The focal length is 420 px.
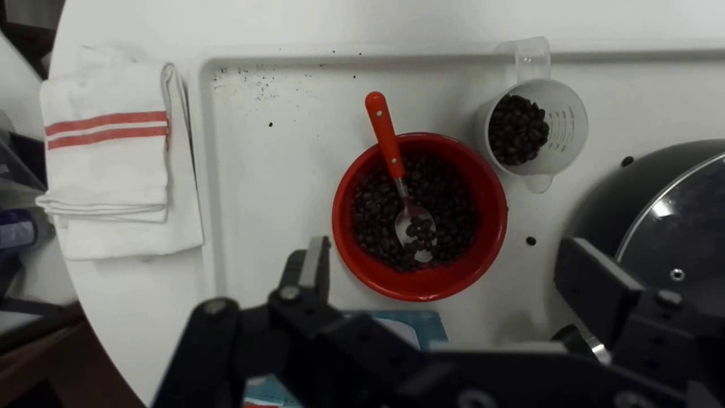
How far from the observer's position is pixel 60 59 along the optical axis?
43.1 cm

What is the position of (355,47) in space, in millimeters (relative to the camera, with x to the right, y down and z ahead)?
(-5, -148, 393)

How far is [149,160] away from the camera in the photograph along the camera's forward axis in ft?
1.30

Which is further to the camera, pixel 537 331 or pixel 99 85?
pixel 537 331

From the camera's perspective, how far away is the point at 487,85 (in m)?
0.42

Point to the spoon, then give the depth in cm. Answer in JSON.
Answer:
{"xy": [387, 133], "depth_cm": 33.4}

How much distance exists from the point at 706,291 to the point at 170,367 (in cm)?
41.8

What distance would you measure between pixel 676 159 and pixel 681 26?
142 mm

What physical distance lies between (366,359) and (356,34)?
0.39 meters

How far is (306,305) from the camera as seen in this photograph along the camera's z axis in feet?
0.36

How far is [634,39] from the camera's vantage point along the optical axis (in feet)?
1.33

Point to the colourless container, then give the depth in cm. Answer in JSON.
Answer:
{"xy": [569, 122], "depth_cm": 35.3}

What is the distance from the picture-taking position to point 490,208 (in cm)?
38.7

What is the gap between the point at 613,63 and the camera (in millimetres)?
407

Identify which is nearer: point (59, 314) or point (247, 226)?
point (247, 226)

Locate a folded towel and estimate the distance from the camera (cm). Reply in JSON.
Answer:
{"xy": [113, 164], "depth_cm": 40.2}

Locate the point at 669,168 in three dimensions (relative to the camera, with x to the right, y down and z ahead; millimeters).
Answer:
(261, -31, 353)

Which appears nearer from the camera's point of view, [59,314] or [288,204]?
[288,204]

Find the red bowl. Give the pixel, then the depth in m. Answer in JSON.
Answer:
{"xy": [419, 290], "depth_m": 0.404}

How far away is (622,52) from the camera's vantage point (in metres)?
0.39

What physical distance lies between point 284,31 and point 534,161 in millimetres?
276
